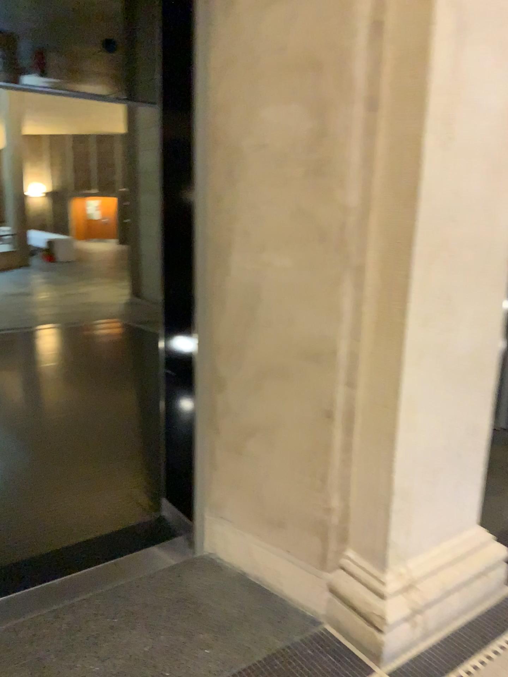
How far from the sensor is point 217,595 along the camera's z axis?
2.17 m

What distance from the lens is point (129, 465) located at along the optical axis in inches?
130

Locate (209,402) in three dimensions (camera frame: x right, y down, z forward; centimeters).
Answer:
(-18, 29, 228)

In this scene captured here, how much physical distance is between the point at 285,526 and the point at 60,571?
94 cm

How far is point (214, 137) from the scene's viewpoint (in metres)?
2.04

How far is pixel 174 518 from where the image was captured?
8.67ft

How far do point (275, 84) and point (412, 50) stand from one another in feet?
1.49

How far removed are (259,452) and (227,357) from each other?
382 millimetres

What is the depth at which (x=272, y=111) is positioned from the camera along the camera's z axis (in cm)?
188

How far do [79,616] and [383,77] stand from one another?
2080 mm

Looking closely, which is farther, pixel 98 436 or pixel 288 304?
pixel 98 436

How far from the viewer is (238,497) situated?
226 cm

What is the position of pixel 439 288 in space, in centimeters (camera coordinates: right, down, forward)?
(60, -14, 183)

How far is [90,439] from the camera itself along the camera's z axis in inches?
145

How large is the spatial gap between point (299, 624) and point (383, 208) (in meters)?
1.49

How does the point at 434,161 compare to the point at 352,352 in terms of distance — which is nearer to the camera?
the point at 434,161

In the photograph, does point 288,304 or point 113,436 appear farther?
point 113,436

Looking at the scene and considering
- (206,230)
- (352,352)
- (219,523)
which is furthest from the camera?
(219,523)

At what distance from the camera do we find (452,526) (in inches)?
83.7

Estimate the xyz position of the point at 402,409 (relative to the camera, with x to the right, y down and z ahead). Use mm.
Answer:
(474, 251, 1796)

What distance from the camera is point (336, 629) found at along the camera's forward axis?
6.53 feet

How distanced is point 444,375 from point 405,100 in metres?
0.85

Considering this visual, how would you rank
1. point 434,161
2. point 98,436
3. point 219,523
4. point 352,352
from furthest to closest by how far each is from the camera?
point 98,436 → point 219,523 → point 352,352 → point 434,161
